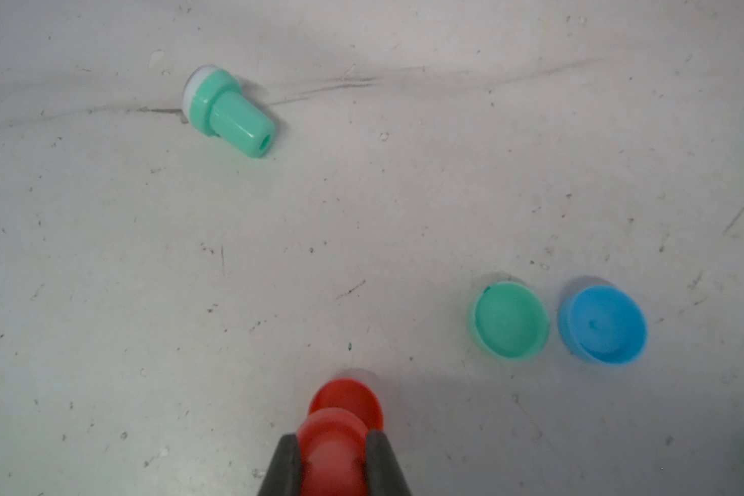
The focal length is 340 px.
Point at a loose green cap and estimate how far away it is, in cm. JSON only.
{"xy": [508, 320], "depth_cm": 12.8}
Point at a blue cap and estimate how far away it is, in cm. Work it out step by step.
Pixel: (602, 325)
Opposite edges: (599, 362), (606, 286)
Size in pixels = sqrt((606 - 599)^2 + (362 - 286)^2) = 76 px
Physical size: about 2.6 cm
Distance from the camera = focal length * physical size / size in pixels = 340 * 2.6 / 76 = 11.6 cm
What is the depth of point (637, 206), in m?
0.138
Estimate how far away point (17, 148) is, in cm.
16.5
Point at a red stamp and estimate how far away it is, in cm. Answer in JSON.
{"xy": [332, 486], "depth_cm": 7.3}
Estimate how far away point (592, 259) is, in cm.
13.4
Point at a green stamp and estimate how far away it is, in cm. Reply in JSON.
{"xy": [226, 113], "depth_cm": 13.9}
